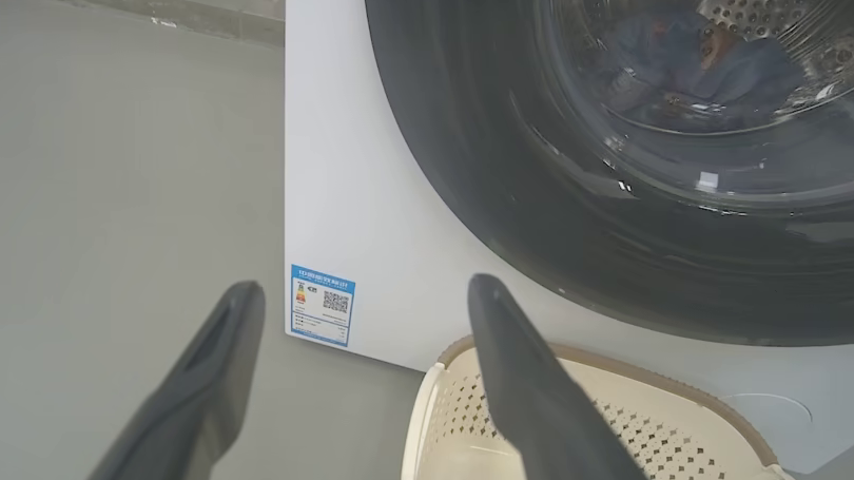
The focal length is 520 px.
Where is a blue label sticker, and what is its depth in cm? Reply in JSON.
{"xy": [322, 293], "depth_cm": 49.9}
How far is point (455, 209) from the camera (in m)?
0.36
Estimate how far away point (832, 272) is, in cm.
31.5
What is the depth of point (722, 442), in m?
0.42
